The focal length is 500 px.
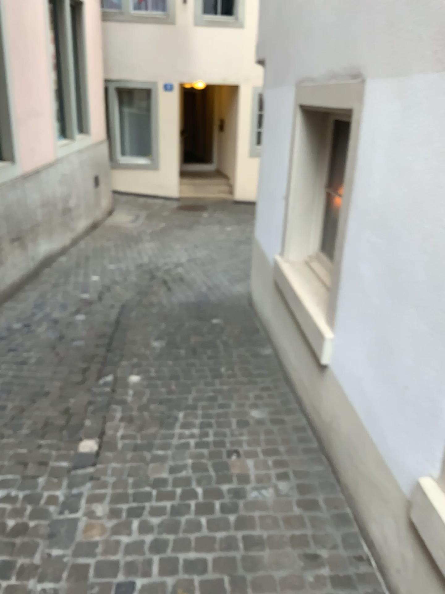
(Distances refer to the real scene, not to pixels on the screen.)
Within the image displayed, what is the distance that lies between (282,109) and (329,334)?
2180mm

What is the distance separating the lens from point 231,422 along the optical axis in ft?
9.64

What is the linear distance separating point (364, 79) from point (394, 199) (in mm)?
628

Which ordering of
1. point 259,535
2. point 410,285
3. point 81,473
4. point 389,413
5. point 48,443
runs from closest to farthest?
point 410,285, point 389,413, point 259,535, point 81,473, point 48,443

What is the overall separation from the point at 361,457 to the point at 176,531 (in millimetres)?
834

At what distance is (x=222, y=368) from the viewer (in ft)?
12.0

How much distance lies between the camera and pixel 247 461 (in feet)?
8.39

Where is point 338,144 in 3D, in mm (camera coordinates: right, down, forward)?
(750, -941, 3227)

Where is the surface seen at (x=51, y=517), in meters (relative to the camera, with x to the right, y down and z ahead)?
(-0.74, 0.98, 2.17)

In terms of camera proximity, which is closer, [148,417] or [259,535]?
[259,535]

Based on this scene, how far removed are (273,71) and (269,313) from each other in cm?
206

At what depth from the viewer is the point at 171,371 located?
3.60 meters

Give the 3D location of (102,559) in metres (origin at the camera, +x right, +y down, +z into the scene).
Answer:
(-0.47, 1.05, 1.96)

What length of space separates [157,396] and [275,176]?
2.06 meters

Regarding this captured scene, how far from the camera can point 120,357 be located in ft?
12.5

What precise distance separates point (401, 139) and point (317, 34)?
1.47 meters

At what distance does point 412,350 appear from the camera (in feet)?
5.52

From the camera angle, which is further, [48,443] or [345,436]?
[48,443]

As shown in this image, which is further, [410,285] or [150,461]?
[150,461]

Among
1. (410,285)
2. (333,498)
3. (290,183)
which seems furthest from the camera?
(290,183)

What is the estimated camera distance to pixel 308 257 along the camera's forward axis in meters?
3.51

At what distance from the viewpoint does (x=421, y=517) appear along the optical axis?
1.53 meters

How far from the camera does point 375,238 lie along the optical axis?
6.59 feet
